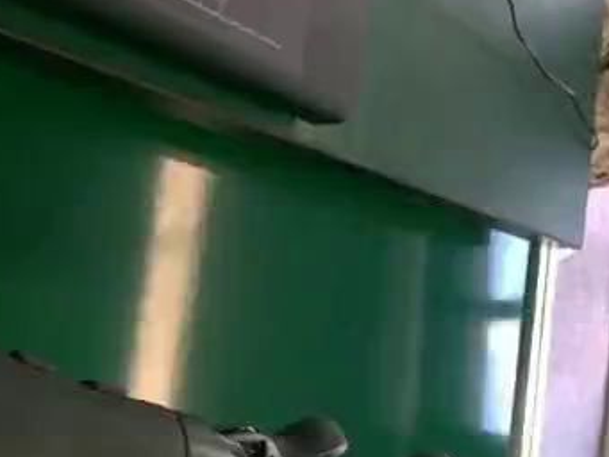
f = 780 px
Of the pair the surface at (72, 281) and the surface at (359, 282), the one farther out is the surface at (359, 282).
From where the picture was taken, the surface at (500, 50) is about 0.618 m away.
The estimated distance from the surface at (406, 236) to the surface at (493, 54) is 0.165 m.
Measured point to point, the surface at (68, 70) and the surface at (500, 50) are 0.364 m apart.
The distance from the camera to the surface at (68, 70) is 0.378 m.
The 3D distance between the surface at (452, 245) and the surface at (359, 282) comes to 0.126 m.
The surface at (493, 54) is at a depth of 0.608 m.
